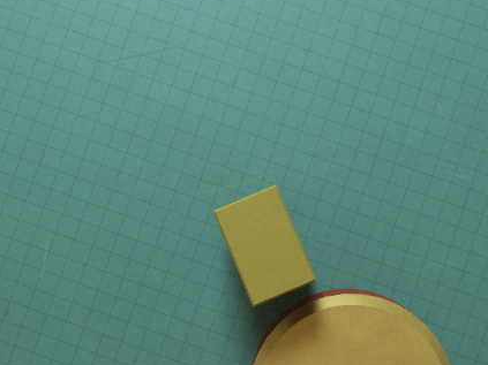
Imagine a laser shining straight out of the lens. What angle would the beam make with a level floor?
87°

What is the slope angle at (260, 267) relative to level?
0°

